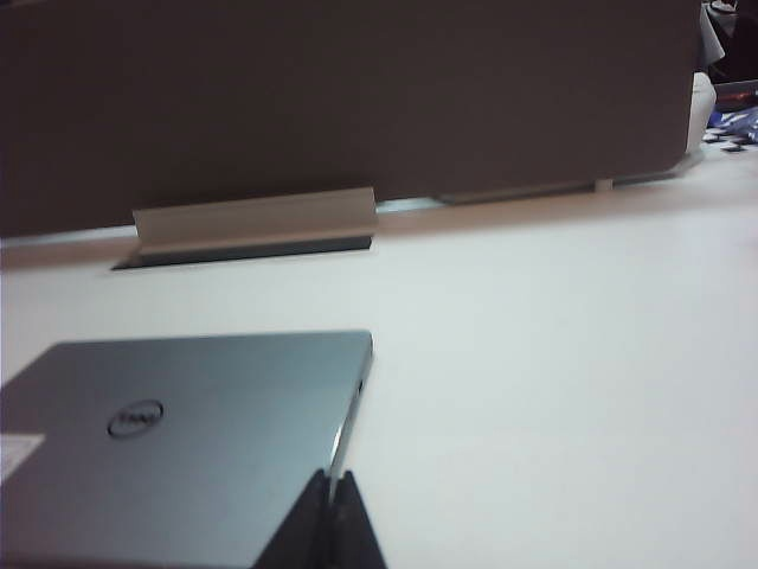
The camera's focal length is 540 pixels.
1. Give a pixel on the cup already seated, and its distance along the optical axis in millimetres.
I don't see any cup already seated in this image.
2. Does this frame include the laptop? True or false?
True.
